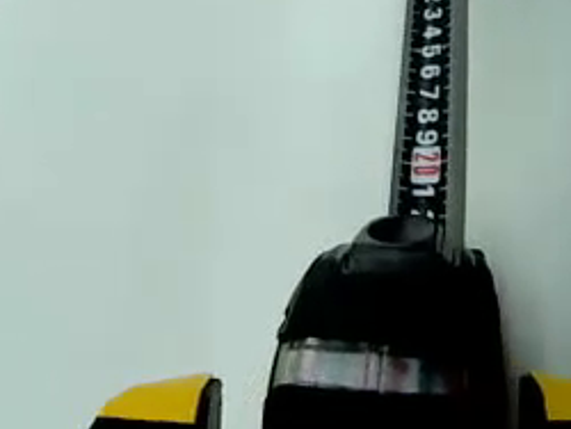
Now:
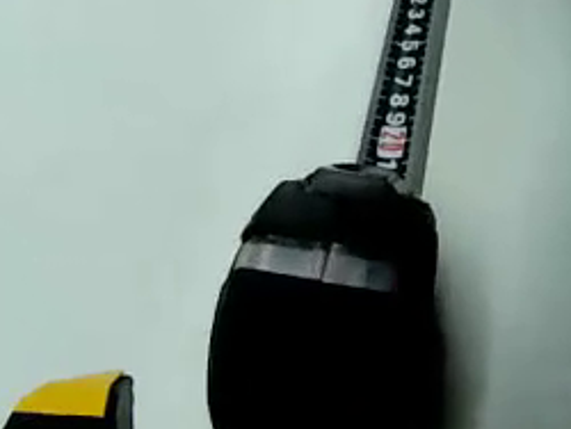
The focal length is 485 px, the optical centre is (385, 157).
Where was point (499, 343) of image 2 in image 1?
[558, 363]
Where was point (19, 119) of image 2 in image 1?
[28, 175]
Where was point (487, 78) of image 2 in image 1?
[516, 74]
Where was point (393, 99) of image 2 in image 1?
[422, 115]
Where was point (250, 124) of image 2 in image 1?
[268, 156]
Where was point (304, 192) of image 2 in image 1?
[342, 275]
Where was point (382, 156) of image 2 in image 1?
[417, 182]
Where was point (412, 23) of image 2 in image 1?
[430, 25]
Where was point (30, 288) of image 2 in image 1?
[66, 354]
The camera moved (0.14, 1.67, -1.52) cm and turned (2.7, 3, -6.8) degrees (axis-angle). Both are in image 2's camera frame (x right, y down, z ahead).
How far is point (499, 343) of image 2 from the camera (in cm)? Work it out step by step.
In image 1: (558, 363)
Lens distortion: too large to triangulate
Estimated depth ≈ 16.1 cm
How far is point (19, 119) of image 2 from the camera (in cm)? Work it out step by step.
In image 1: (28, 175)
Lens distortion: too large to triangulate
Estimated depth ≈ 21.1 cm
